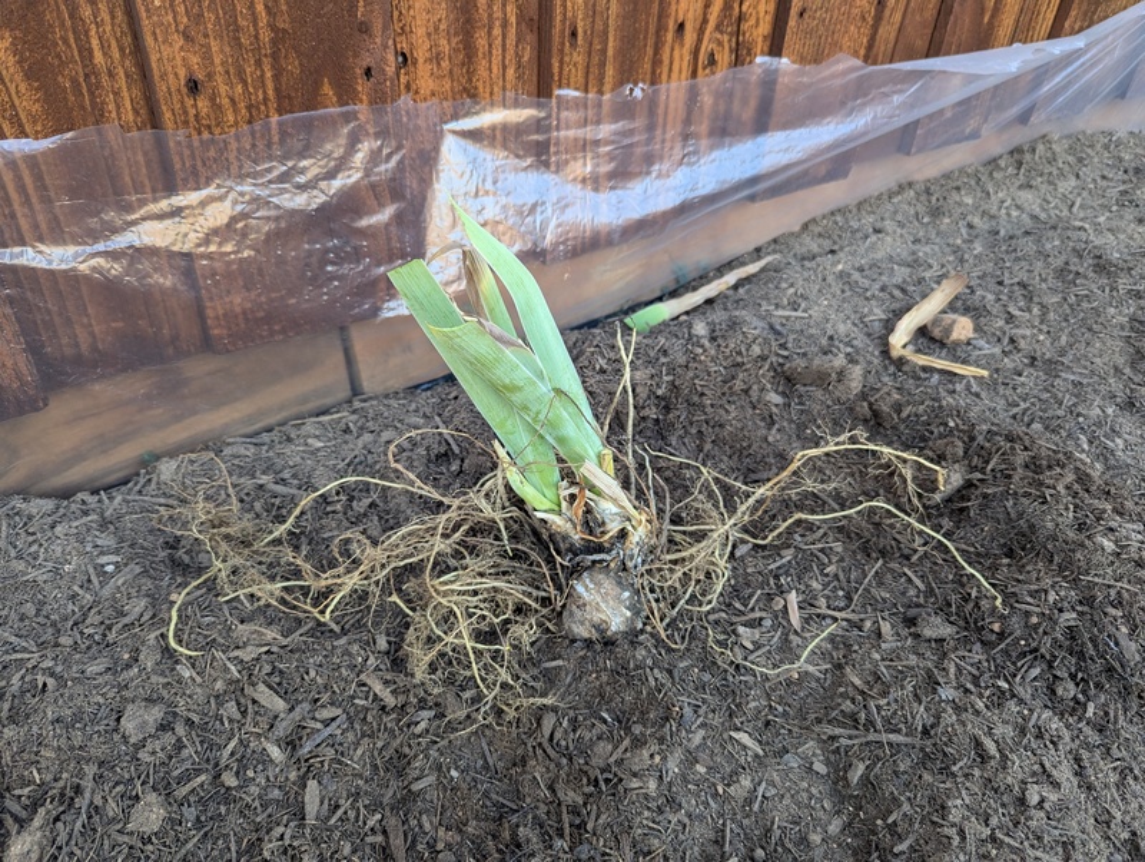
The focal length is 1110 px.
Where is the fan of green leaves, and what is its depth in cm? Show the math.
Pixel: (510, 365)
Opposite edges: (455, 205), (598, 488)
Size in the image = sqrt((598 - 455)^2 + (488 - 205)^2) = 317 px
Physical size: about 15.0 cm
Distance from the camera = focal length * physical size / size in the image = 1110 * 15.0 / 317 = 52.5 cm
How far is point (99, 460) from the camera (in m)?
0.628
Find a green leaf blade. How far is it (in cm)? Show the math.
Pixel: (531, 312)
Opposite edges: (454, 204), (594, 421)
Size in the image = sqrt((594 - 454)^2 + (421 - 204)^2) = 258 px
Physical size: about 12.5 cm
Distance from the camera = focal length * physical size / size in the image = 1110 * 12.5 / 258 = 53.8 cm
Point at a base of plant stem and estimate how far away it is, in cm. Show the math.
Pixel: (603, 606)
Opposite edges: (561, 614), (641, 599)
Size in the image = sqrt((641 - 561)^2 + (614 - 599)^2) = 81 px
Physical size: about 4.1 cm
Distance from the camera = focal length * physical size / size in the image = 1110 * 4.1 / 81 = 56.2 cm
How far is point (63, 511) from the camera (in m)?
0.604
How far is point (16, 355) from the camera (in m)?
0.575
